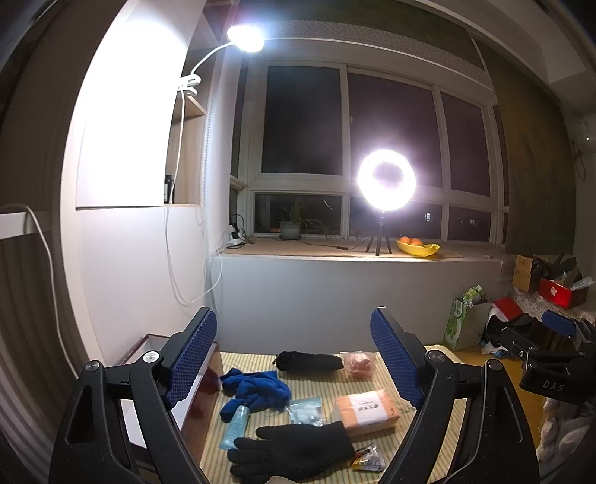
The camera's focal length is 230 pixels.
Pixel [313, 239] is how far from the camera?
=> Approximately 1.44 meters.
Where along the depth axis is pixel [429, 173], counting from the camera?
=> Its depth is about 1.57 meters.
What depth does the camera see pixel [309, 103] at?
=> Roughly 1.49 meters.
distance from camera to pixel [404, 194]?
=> It's about 0.96 meters away.
